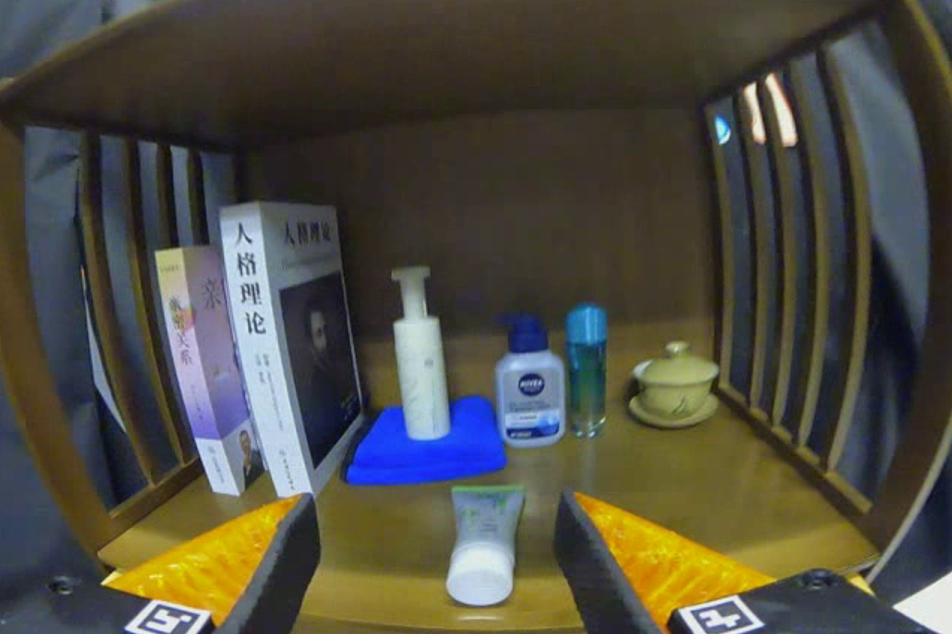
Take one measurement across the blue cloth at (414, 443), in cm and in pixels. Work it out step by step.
Physical size ≈ 12.4 cm
Endpoints: (355, 452), (496, 433)
Size in pixels = √((496 − 355)² + (452 − 433)²) = 142 px
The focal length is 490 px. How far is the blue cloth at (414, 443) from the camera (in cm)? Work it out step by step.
Distance = focal length × physical size / size in pixels = 490 × 12.4 / 142 = 42.8 cm
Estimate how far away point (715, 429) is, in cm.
40.3
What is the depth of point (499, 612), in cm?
22.1
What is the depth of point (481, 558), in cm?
23.0
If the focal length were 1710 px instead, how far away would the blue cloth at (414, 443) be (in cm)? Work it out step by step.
Distance = focal length × physical size / size in pixels = 1710 × 12.4 / 142 = 149.3 cm
